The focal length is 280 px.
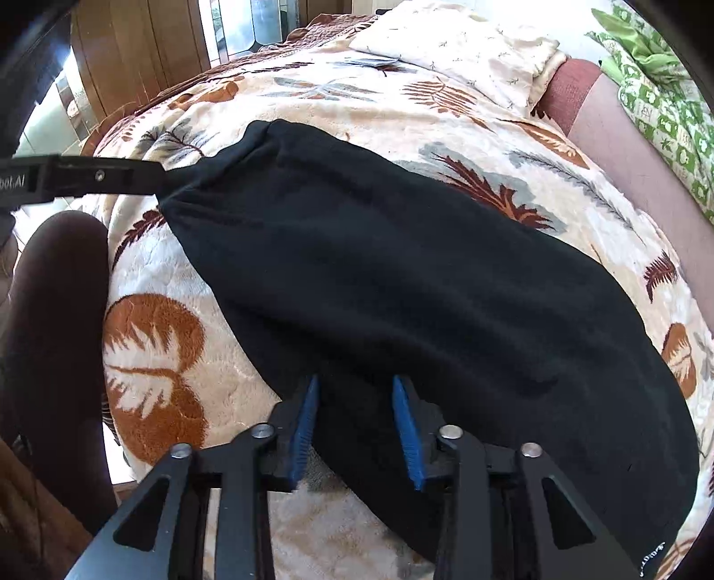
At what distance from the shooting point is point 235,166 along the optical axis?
6.06 inches

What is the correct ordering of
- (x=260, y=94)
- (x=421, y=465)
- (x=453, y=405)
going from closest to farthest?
(x=421, y=465) → (x=453, y=405) → (x=260, y=94)

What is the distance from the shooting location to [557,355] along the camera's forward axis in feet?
0.38

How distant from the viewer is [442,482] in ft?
0.20

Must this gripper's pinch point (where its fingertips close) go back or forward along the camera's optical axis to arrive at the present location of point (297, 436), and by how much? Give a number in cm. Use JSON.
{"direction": "back", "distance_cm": 5.3}

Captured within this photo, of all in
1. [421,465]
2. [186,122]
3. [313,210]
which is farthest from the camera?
[186,122]

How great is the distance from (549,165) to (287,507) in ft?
1.36

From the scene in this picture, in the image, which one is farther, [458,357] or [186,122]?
[186,122]

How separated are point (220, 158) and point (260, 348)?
137 millimetres

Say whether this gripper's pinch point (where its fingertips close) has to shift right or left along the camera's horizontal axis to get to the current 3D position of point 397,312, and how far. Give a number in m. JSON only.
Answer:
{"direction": "right", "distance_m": 0.019}

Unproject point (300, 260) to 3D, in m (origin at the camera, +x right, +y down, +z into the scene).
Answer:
(-0.026, -0.023, 0.133)

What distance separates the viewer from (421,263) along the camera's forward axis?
134 millimetres

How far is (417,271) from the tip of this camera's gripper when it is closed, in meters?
0.06

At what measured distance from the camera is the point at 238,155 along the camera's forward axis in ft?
0.51

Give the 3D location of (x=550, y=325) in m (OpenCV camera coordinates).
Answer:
(0.108, 0.010, 0.123)

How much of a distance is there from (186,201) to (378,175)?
0.410ft

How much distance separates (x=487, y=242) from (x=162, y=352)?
7.89 inches

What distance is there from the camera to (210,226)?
14.0cm

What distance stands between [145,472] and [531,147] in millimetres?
494

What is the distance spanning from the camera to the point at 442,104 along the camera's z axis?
0.28 m

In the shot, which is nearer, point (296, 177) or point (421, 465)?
point (421, 465)

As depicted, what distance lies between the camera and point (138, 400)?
120 mm

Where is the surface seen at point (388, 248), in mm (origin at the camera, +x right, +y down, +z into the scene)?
(18, -30, 136)

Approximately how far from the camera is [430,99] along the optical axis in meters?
0.28

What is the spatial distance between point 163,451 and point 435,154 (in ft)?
1.00

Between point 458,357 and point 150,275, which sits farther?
point 150,275

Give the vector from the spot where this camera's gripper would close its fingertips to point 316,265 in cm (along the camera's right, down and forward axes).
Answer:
(-1.9, -5.7, 0.3)
